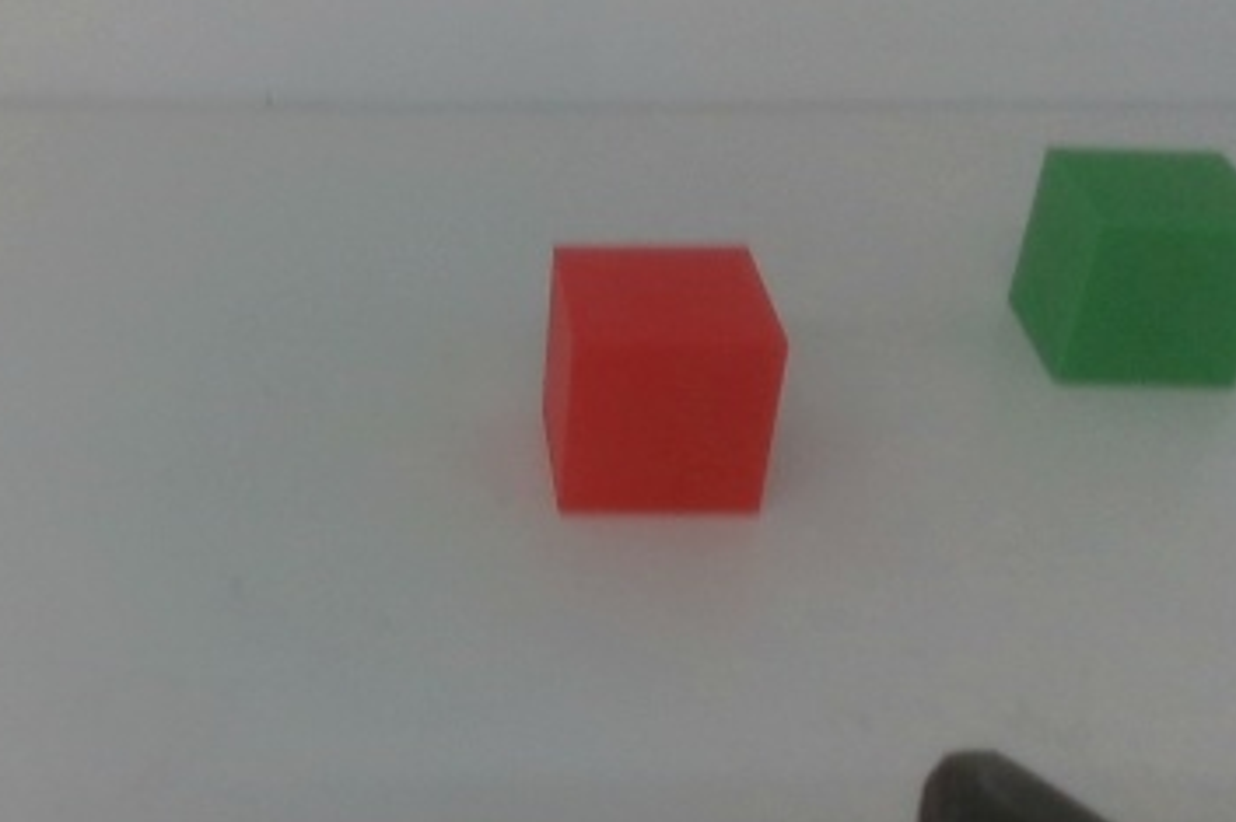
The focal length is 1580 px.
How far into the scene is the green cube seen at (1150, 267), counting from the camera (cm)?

Roughly 42.7cm.

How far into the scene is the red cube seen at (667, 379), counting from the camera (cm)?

Roughly 37.4cm.

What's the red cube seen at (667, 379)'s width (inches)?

Somewhere near 2.2in.

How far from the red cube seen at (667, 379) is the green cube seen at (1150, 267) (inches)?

About 6.0in, straight-line.

